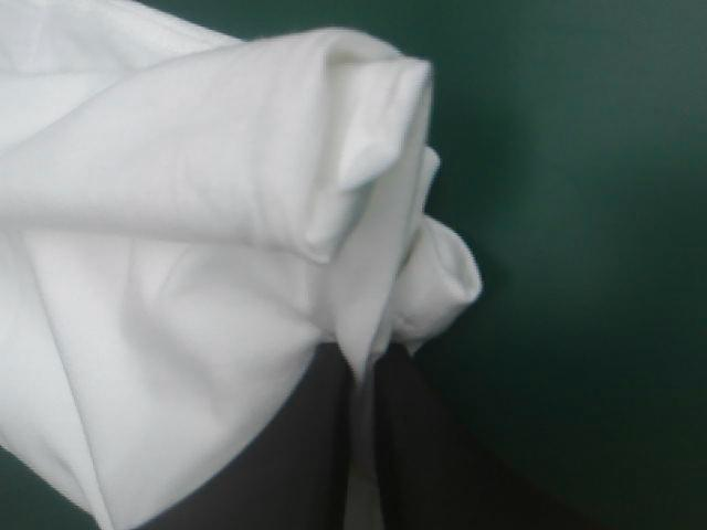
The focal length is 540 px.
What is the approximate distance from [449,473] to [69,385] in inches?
5.00

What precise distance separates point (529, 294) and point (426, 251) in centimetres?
2.2

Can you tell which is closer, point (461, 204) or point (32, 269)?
point (461, 204)

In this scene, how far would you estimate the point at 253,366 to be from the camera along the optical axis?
0.125 metres

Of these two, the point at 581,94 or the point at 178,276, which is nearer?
the point at 581,94

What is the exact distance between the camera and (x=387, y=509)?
10.1 centimetres

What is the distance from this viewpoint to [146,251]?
14.2cm

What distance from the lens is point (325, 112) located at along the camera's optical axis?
0.101 m

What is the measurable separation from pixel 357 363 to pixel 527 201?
0.047 m

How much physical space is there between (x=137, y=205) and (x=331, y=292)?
0.051m

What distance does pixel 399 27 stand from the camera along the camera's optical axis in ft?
0.395

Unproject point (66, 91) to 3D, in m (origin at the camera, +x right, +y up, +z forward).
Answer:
(-0.082, 0.043, 0.158)

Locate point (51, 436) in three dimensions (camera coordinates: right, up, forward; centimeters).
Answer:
(-8.6, -5.7, 15.8)

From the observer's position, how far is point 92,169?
133 mm

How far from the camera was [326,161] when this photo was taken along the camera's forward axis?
10.2cm

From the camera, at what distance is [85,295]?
15.1 cm

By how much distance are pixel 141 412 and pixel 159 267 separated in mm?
37

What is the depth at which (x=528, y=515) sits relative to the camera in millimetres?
61

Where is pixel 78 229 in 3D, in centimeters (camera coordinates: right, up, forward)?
(-7.3, 0.3, 14.8)

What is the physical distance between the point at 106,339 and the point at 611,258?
0.124 metres
